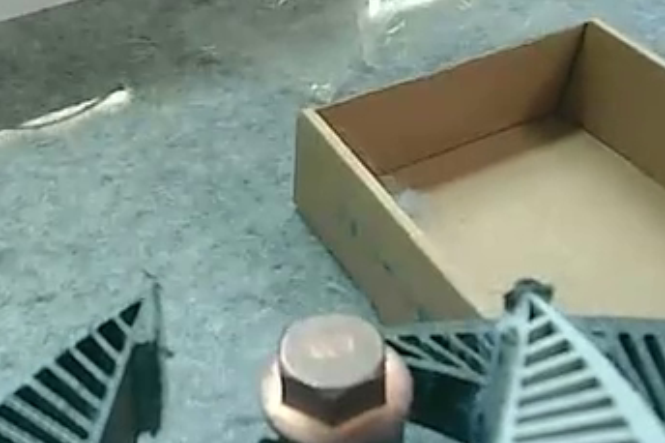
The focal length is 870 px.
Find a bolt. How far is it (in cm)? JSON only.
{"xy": [331, 354], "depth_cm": 11.7}
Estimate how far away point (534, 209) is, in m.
0.36
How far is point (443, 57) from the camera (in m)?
0.45
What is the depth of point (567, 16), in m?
0.48
